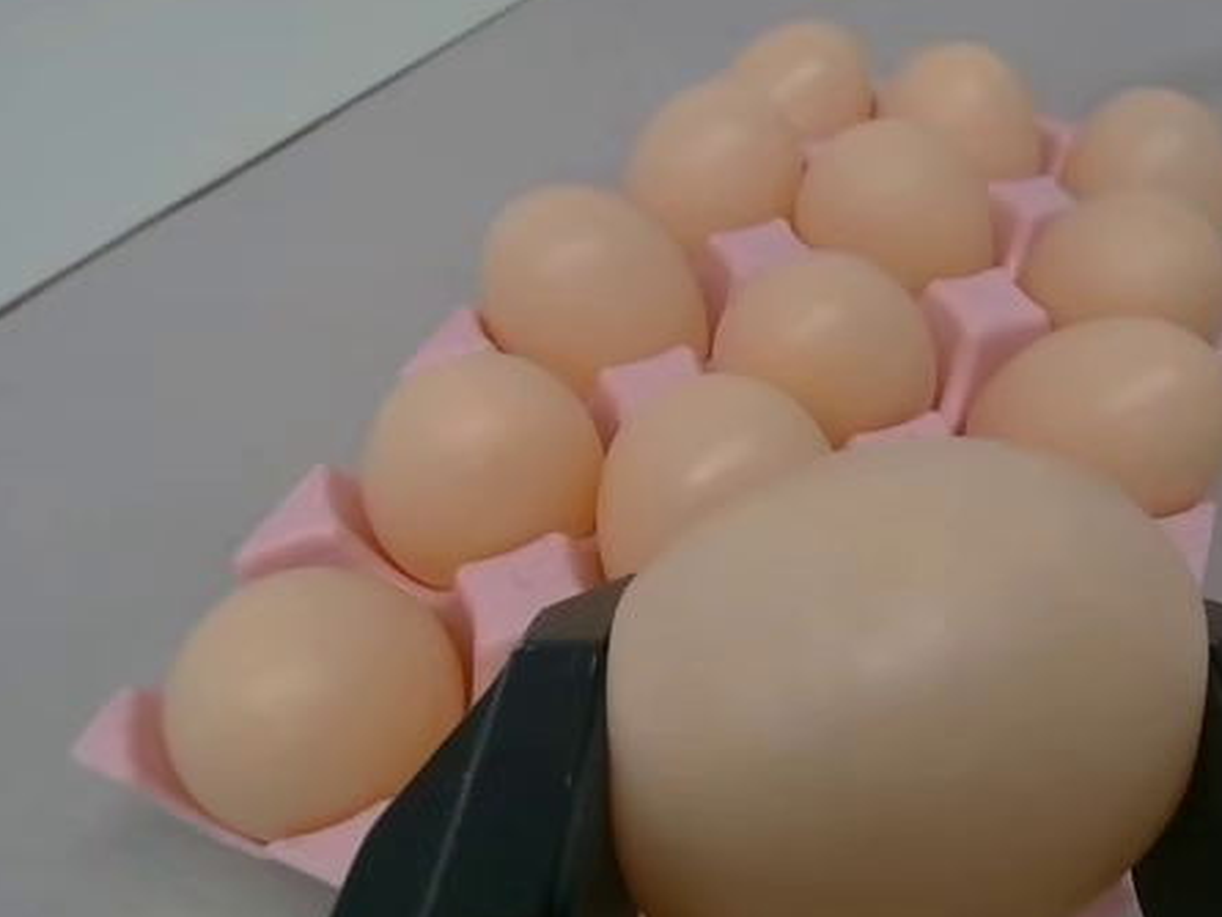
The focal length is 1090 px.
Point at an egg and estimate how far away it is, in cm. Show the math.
Location: (902, 709)
Edge pixels: (611, 733), (1203, 694)
Size in the image = √((1203 − 611)² + (733 − 694)²) = 593 px
Physical size ≈ 4.0 cm
Distance = focal length × physical size ÷ size in the image = 1090 × 4.0 ÷ 593 = 7.4 cm
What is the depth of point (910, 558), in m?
0.072
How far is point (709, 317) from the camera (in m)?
0.203
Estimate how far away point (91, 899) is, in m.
0.155
